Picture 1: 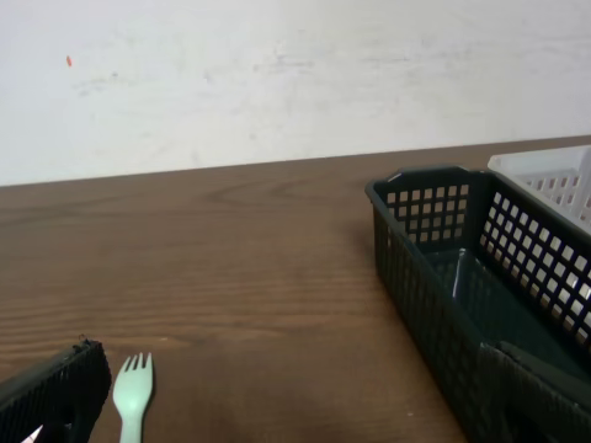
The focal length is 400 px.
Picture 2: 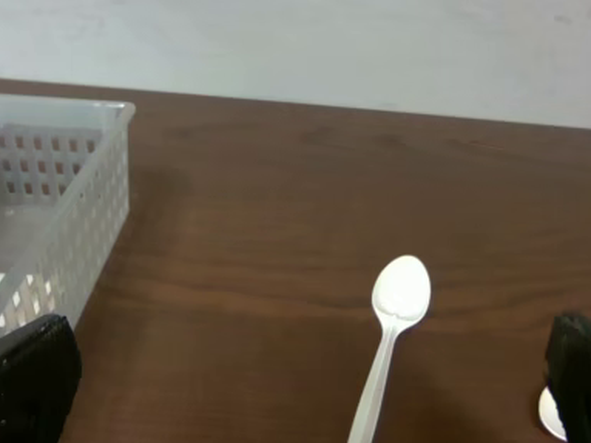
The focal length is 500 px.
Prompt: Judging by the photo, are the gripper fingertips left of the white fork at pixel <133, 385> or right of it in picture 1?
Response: right

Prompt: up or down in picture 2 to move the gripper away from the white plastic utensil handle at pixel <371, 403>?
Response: up

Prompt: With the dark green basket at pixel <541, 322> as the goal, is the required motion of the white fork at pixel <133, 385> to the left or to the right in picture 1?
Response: right

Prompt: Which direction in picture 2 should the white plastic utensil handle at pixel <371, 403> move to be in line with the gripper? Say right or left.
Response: left

